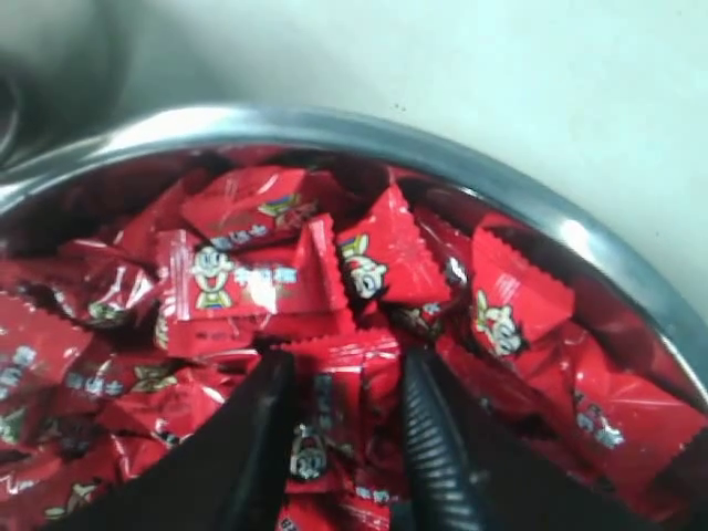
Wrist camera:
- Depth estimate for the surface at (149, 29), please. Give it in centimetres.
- 15.2 cm.
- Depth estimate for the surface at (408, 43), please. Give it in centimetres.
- 14.3 cm.
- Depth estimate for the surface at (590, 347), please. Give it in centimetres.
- 12.5 cm.
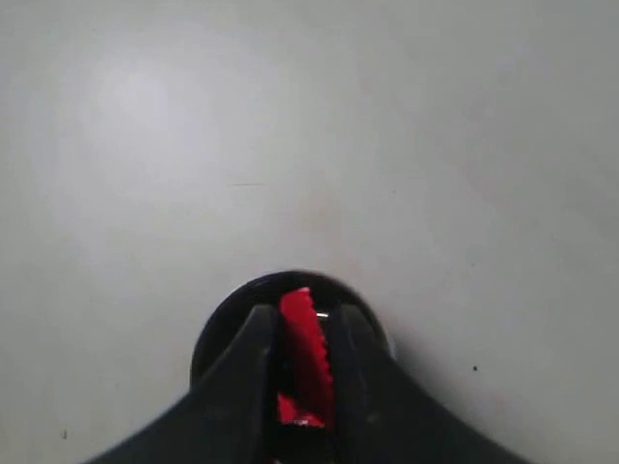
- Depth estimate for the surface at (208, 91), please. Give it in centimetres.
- 28.2 cm.
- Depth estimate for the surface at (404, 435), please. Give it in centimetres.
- 6.7 cm.
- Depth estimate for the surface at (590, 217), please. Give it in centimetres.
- 23.5 cm.
